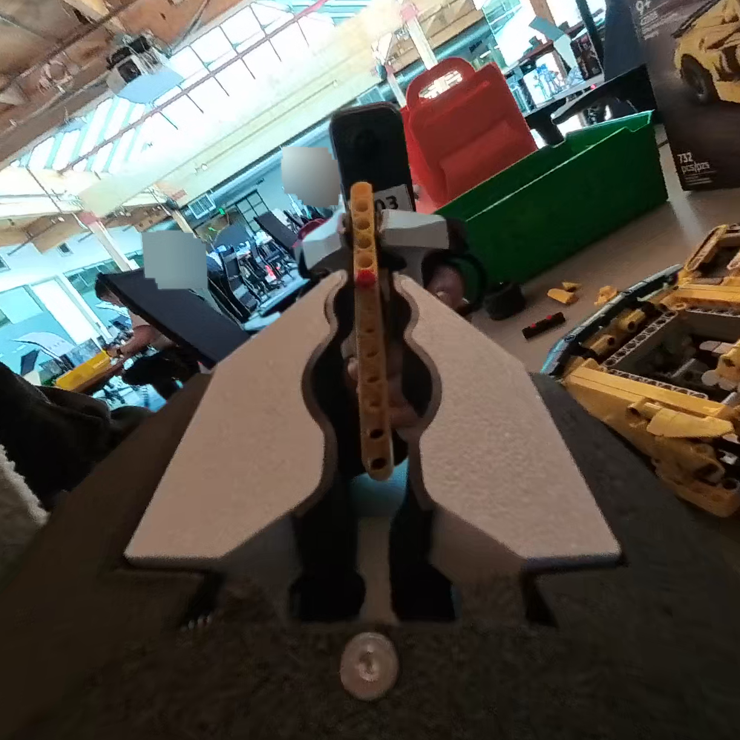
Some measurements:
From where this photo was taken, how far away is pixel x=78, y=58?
4205mm
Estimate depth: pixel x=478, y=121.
1036mm
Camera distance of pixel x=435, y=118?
1016mm
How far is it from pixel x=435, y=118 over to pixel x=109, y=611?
1135mm
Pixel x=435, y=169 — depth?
1052mm
